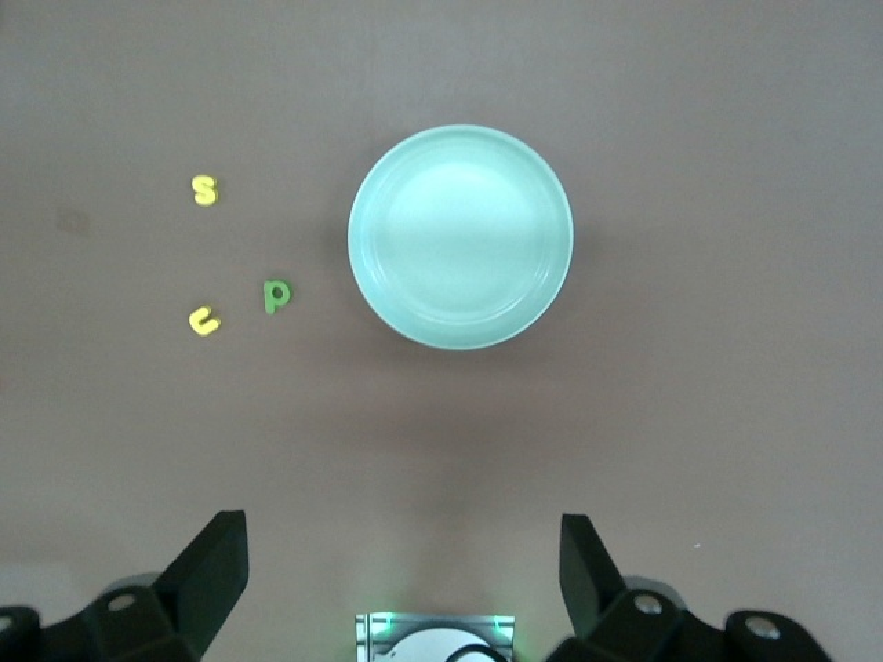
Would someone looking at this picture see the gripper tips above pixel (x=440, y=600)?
Yes.
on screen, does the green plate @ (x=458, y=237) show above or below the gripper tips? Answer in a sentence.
The green plate @ (x=458, y=237) appears above the gripper tips in the picture.
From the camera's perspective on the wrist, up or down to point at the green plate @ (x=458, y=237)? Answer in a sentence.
It has to go up to point at the green plate.
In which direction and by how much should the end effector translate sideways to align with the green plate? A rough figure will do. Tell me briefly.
Estimate: 3 cm right.
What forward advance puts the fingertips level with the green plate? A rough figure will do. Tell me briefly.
Something like 34 cm.
